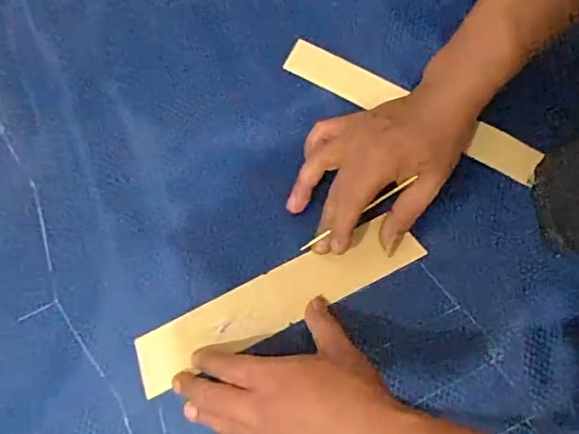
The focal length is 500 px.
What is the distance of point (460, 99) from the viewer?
38.1 centimetres

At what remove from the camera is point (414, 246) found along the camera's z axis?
0.411 m

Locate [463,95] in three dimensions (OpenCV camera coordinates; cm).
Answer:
(13.1, -9.1, 38.0)

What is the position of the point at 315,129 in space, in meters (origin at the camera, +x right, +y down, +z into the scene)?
(0.022, -0.072, 0.419)

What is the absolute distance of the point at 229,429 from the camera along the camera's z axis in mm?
353

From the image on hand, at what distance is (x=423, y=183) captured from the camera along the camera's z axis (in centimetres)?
38.9

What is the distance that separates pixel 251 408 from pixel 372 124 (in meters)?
0.228

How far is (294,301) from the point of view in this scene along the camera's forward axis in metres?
0.406

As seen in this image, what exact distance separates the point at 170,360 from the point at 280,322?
9.1 cm

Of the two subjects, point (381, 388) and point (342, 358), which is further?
point (342, 358)

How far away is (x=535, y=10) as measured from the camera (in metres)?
0.352

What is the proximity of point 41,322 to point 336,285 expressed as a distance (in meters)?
0.245

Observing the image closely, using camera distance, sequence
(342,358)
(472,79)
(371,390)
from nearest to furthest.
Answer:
1. (371,390)
2. (342,358)
3. (472,79)

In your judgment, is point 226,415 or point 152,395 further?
point 152,395

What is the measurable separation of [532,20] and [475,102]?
6.6cm

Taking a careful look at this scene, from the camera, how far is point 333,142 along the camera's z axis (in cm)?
40.7

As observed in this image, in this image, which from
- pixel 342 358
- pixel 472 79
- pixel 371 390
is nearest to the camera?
pixel 371 390

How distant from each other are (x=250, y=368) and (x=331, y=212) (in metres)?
0.134

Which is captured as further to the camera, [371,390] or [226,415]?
[226,415]

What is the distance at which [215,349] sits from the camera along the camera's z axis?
39.7cm

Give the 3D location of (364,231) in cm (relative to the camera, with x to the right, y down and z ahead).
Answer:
(6.2, 1.2, 41.5)

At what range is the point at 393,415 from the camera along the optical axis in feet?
0.910

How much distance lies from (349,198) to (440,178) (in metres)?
0.074
